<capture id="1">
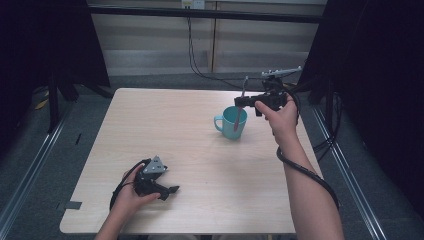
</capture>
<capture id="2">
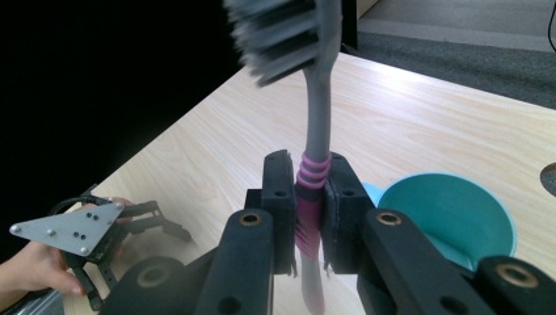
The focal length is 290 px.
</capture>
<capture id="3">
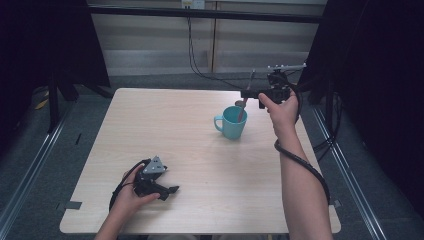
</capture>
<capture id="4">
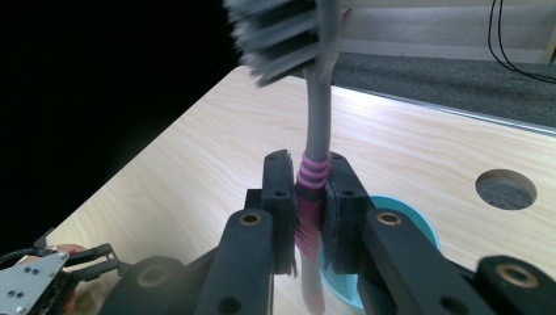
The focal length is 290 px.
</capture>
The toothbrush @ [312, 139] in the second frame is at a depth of 8.1 cm.
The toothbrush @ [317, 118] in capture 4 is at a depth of 7.8 cm.
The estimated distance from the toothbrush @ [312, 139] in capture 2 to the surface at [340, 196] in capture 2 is 1.7 cm.
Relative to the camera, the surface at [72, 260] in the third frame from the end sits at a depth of 31.1 cm.
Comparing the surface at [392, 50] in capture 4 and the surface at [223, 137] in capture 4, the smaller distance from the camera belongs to the surface at [223, 137] in capture 4.
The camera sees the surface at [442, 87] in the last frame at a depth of 127.6 cm.
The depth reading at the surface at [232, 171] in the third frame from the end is 44.5 cm.
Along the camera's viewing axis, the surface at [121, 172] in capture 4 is 56.3 cm out.
